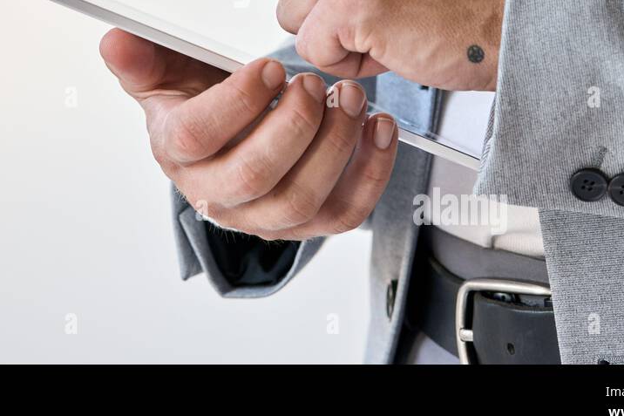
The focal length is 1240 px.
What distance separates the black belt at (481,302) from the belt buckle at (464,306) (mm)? 8 millimetres
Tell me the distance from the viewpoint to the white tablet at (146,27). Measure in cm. 43.4 centimetres
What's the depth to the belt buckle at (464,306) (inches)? 20.8 inches
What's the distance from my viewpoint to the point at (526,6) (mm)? 419 millimetres
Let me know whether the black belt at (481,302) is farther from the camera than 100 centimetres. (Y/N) N
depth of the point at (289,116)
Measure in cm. 46.2 centimetres
